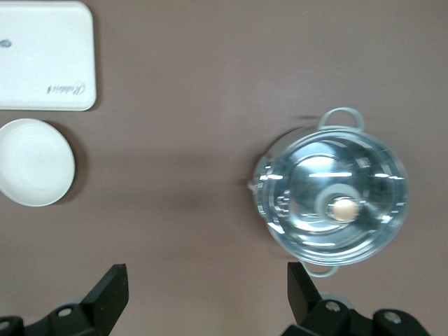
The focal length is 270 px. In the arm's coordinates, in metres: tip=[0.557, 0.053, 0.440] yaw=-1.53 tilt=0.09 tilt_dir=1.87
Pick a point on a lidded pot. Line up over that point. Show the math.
Lidded pot: at (334, 204)
Spot straight below the gripper: (235, 168)
Gap right in the image ≈ 0.159 m
Gap up in the image ≈ -0.032 m
Image right, in the arm's axes = (cos(yaw), sin(yaw)) = (cos(-1.53), sin(-1.53)) = (0.041, -0.999)
Image up, in the arm's axes = (-sin(yaw), cos(yaw)) = (0.999, 0.041)
Move = gap right × image right + gap up × image up = 0.159 × (0.041, -0.999) + (-0.032) × (0.999, 0.041) = (-0.025, -0.160) m
Goal = tip + move = (0.557, 0.053) + (-0.025, -0.160) = (0.532, -0.107) m
Distance to move = √((-0.025)² + (-0.160)²) = 0.162 m
Lined up before moving (within 0.02 m)? 0.162 ≥ 0.02, so no
